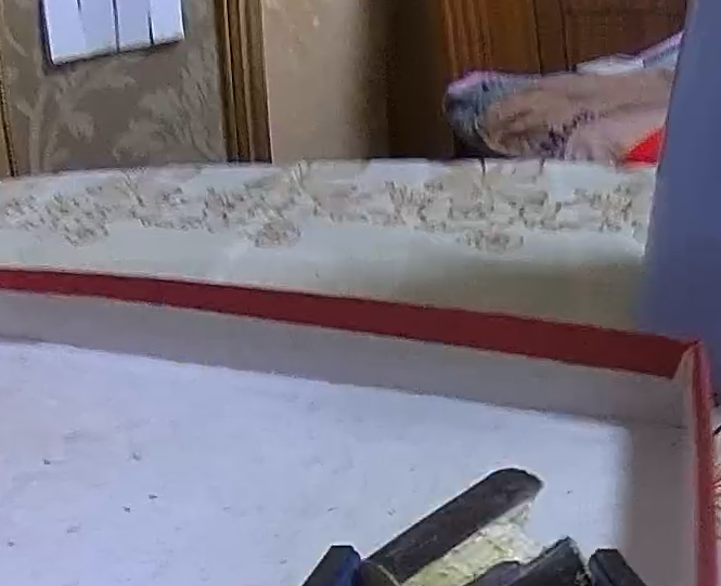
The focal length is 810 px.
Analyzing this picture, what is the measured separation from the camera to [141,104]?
0.969 meters

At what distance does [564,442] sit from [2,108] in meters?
0.822

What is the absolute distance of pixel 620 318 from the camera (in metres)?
0.348

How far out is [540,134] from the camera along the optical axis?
0.969 meters

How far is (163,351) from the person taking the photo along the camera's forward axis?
0.327 m

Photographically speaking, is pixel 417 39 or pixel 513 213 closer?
pixel 513 213

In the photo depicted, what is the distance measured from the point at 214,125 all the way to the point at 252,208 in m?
0.581

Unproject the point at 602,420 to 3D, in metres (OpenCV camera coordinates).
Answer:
(0.084, 0.044, 0.269)

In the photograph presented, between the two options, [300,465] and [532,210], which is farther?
[532,210]

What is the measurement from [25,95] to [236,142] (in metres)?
0.298

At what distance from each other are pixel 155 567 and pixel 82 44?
0.814m

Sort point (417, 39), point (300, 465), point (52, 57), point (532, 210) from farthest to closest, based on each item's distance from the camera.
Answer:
point (417, 39)
point (52, 57)
point (532, 210)
point (300, 465)

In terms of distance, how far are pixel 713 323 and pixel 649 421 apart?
5.4 cm

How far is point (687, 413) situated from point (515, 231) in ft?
0.701

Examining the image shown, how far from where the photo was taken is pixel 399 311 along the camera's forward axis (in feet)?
0.950

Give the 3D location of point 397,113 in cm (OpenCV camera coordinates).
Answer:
(5.1, -27.3, 120.4)

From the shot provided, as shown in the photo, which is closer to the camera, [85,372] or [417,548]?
[417,548]

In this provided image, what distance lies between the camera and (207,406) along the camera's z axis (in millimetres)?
296

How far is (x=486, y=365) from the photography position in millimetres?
281

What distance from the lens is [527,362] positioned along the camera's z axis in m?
0.275

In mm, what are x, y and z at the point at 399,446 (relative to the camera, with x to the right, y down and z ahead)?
(13, 51, 267)

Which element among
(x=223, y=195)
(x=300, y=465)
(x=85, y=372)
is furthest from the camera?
(x=223, y=195)

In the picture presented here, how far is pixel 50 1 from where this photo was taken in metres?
0.851
